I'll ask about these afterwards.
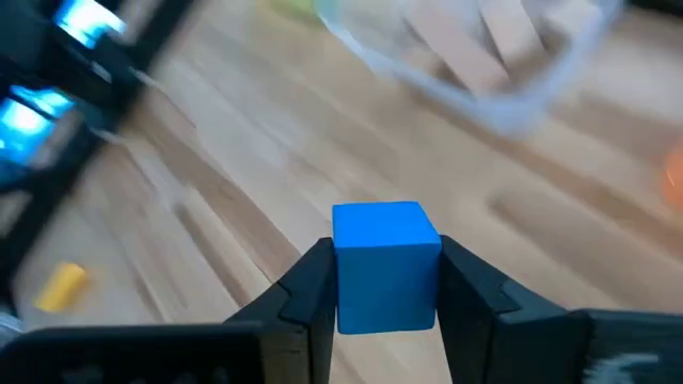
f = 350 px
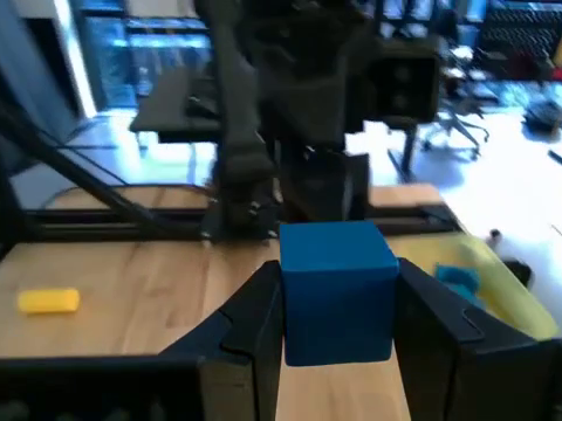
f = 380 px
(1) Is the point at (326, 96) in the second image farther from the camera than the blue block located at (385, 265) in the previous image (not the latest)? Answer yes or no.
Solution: yes
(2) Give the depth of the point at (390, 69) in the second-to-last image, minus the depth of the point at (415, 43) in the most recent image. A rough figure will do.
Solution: 5 inches
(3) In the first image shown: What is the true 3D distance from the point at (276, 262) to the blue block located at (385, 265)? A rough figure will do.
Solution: 11 inches
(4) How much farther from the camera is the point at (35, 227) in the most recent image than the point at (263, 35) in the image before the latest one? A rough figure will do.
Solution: 8 inches
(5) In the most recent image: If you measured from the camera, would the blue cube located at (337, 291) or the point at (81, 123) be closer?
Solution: the blue cube located at (337, 291)
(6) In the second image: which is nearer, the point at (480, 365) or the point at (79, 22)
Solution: the point at (480, 365)
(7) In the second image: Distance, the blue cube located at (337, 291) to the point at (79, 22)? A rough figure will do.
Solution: 149 inches
